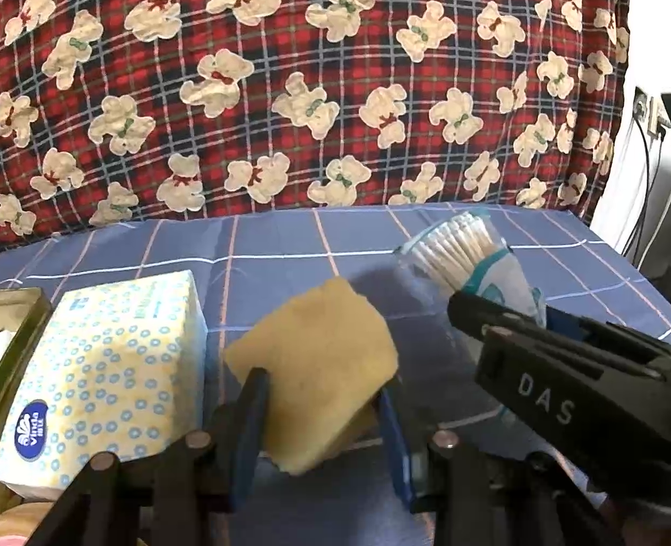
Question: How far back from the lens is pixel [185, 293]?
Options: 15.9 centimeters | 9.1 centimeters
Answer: 15.9 centimeters

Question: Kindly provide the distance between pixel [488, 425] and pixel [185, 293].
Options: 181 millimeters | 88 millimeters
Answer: 181 millimeters

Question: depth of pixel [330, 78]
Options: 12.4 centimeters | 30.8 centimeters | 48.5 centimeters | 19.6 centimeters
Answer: 30.8 centimeters

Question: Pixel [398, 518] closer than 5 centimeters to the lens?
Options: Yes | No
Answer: No

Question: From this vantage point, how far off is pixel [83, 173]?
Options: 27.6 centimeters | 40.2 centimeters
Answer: 27.6 centimeters

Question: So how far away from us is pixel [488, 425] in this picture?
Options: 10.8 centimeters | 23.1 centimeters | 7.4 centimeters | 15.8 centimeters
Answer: 15.8 centimeters

